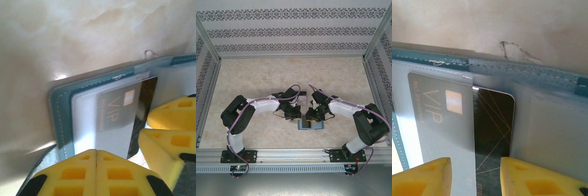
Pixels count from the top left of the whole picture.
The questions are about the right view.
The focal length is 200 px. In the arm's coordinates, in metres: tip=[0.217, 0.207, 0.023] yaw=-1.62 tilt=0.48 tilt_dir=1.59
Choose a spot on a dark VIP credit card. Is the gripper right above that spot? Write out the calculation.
Dark VIP credit card: pixel (493, 119)
Going straight down, the gripper lands at: (486, 151)
Offset right in the image ~ 0.002 m
Offset up in the image ~ 0.020 m
Image right, in the arm's axes = (cos(yaw), sin(yaw)) = (cos(-1.62), sin(-1.62)) = (-0.049, -0.999)
Image up, in the arm's axes = (-sin(yaw), cos(yaw)) = (0.999, -0.049)
Move = offset right * image right + offset up * image up = 0.002 * (-0.049, -0.999) + 0.020 * (0.999, -0.049) = (0.020, -0.003) m
Goal = tip + move = (0.217, 0.207) + (0.020, -0.003) = (0.237, 0.204) m
Length of the move = sqrt(0.020**2 + (-0.003)**2) = 0.02022 m
Lined up (within 0.02 m)? 0.02022 >= 0.02, so no
